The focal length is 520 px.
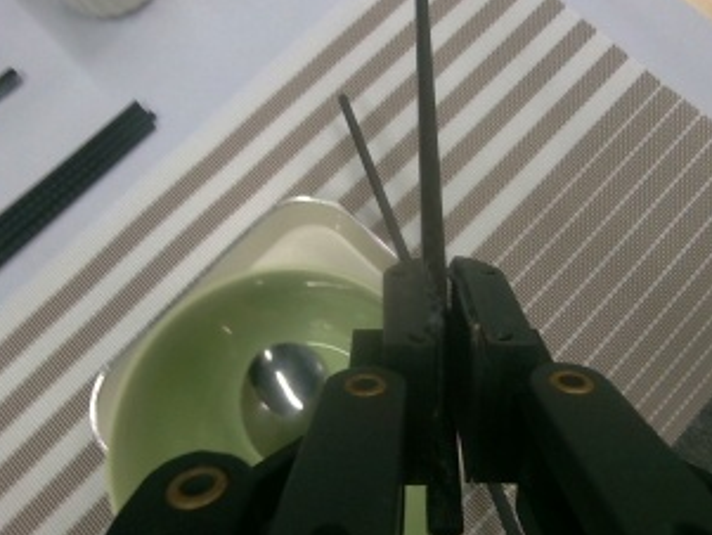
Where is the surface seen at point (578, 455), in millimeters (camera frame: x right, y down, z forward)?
(25, 21, 55)

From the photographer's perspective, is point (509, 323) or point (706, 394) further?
point (706, 394)

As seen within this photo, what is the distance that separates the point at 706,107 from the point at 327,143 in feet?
0.660

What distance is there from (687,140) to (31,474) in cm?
36.1

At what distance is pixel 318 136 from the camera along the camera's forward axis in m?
0.273

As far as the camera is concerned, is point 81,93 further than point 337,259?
Yes

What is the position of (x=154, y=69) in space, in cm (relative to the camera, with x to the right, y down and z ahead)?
(-10.9, -10.8, 28.8)

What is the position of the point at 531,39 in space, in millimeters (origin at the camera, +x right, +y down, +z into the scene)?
(96, -125, 274)

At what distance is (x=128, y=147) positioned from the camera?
277 mm

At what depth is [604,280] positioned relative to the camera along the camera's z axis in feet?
0.804

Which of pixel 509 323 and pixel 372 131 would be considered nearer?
pixel 509 323

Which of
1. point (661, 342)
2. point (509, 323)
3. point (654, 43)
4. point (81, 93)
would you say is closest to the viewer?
point (509, 323)

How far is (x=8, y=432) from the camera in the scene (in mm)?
254

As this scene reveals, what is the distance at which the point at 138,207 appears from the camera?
0.272 m

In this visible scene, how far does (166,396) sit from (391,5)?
231 millimetres

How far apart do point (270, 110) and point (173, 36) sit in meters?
0.072

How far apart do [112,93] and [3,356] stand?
145 millimetres

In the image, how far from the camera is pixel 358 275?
25.2 centimetres

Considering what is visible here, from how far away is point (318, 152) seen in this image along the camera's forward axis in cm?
27.1

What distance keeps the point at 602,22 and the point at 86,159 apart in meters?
0.286

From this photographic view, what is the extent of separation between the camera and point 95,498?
0.803 ft

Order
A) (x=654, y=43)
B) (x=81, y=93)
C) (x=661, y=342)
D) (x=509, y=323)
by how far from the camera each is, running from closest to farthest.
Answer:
(x=509, y=323), (x=661, y=342), (x=654, y=43), (x=81, y=93)

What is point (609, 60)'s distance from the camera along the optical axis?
0.267 m
